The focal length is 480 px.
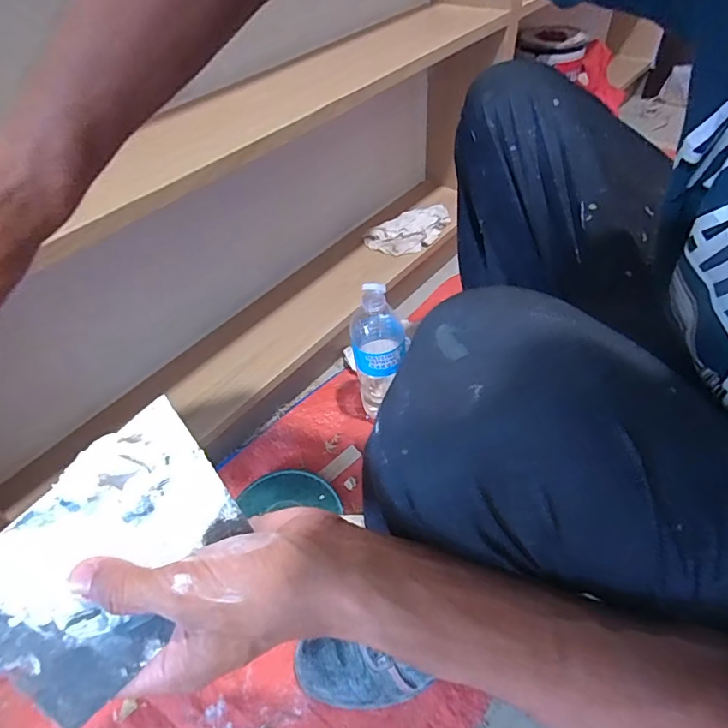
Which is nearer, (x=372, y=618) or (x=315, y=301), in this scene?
(x=372, y=618)

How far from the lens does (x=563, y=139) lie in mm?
463

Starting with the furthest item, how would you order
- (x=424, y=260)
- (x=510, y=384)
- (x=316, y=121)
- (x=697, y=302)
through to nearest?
(x=424, y=260) > (x=316, y=121) > (x=697, y=302) > (x=510, y=384)

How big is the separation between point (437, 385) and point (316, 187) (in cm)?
82.9

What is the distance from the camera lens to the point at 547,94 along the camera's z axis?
46.7 centimetres

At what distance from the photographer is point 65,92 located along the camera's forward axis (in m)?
0.270

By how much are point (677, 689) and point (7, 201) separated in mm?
437

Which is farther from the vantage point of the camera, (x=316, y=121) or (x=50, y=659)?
(x=316, y=121)

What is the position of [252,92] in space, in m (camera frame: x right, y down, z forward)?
(-0.145, -0.353, 0.623)

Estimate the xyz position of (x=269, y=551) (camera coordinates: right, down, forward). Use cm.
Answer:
(-4.2, 8.4, 21.4)

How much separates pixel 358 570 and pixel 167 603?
83 millimetres

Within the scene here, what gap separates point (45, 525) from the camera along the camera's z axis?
9.21 inches

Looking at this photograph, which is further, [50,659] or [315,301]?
[315,301]

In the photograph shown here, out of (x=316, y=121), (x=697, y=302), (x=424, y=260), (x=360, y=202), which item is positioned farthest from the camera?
(x=360, y=202)

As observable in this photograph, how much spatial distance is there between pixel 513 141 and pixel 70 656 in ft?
1.716

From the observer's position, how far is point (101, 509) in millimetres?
235

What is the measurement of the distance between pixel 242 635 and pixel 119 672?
7.3 centimetres

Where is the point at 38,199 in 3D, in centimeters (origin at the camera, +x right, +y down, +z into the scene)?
(-20.0, -10.1, 29.6)

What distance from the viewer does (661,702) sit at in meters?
0.212

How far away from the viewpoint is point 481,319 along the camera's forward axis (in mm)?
216

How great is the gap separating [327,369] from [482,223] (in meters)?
0.434

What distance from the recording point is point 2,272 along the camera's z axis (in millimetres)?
308

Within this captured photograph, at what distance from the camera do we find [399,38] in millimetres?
729
